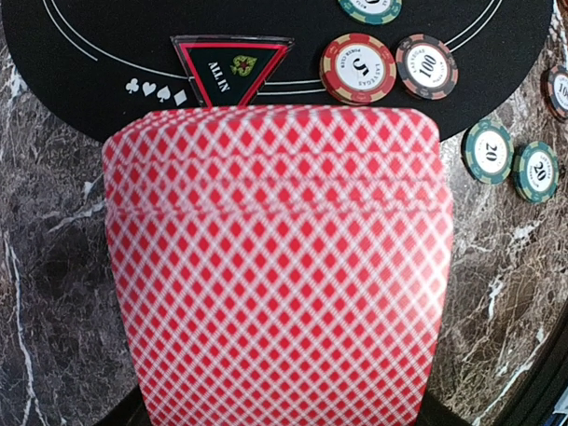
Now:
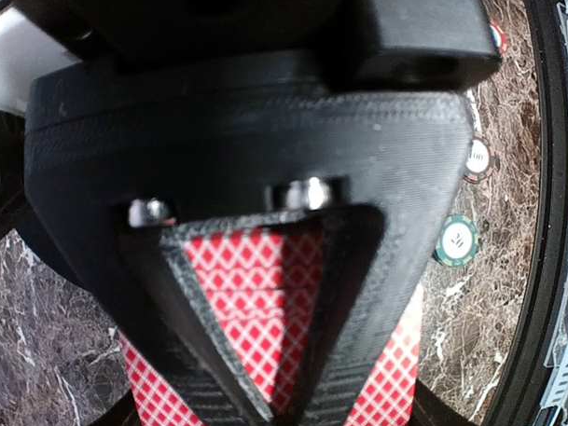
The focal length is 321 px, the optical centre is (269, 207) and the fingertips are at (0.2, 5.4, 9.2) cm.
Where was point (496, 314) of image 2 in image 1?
[552, 280]
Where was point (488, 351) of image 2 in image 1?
[534, 323]
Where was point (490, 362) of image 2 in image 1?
[532, 337]
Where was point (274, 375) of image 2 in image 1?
out of view
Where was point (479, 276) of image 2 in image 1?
[548, 226]
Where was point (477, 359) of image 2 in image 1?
[522, 329]
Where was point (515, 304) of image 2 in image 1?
out of view
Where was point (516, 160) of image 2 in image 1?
out of view
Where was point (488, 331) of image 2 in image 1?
[540, 298]
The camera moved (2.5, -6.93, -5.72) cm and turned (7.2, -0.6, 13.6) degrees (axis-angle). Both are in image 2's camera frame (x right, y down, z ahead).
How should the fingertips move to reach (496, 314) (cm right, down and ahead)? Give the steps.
In image 1: (552, 280)
Lens distortion: too large to triangulate
Depth by eye ≈ 21.8 cm
Right of the camera ≈ 19.6 cm
Down from the camera ≈ 9.3 cm
From the fingertips = (right, down, depth) - fingertips = (19.6, 9.3, 21.8) - (0.2, 5.4, 9.2) = (19.4, 3.9, 12.6) cm
Would the fingertips close on that exact spot? no
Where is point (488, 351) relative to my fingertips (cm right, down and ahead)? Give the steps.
In image 1: (534, 323)
Lens distortion: too large to triangulate
Depth by eye ≈ 21.8 cm
Right of the camera ≈ 19.4 cm
Down from the camera ≈ 12.9 cm
From the fingertips = (right, down, depth) - fingertips = (19.4, 12.9, 21.8) - (0.2, 5.4, 9.2) = (19.2, 7.5, 12.6) cm
Would the fingertips close on that exact spot? no
